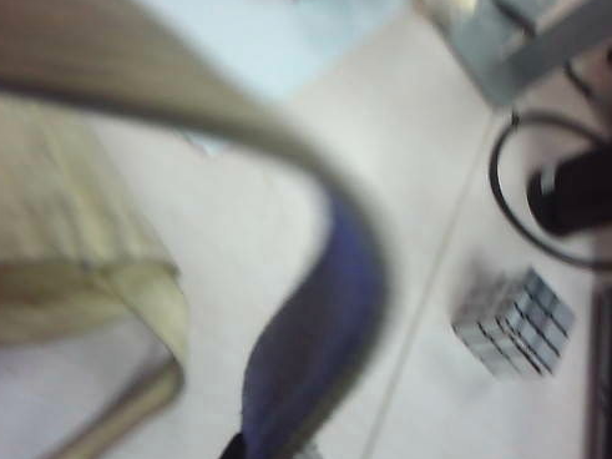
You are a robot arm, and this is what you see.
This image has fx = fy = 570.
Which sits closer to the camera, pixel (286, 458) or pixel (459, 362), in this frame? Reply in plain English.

Depth-wise, of pixel (286, 458) and pixel (459, 362), the nearer is pixel (286, 458).

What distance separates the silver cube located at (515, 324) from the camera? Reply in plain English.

The range from the camera to the silver cube located at (515, 324) is 42.7 cm.

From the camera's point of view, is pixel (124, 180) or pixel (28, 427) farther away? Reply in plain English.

Measured from the camera, the farther of pixel (28, 427) and pixel (124, 180) is pixel (124, 180).

